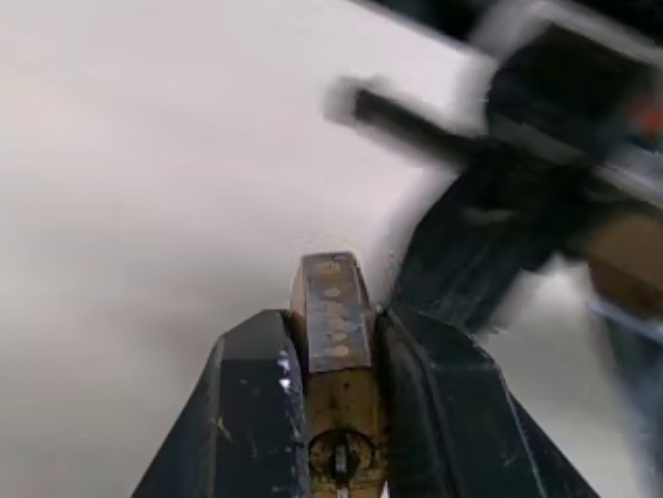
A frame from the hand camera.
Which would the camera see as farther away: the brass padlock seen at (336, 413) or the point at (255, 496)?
brass padlock seen at (336, 413)
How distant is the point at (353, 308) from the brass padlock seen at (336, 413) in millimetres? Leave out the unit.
14
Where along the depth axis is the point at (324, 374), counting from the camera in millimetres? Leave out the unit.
86
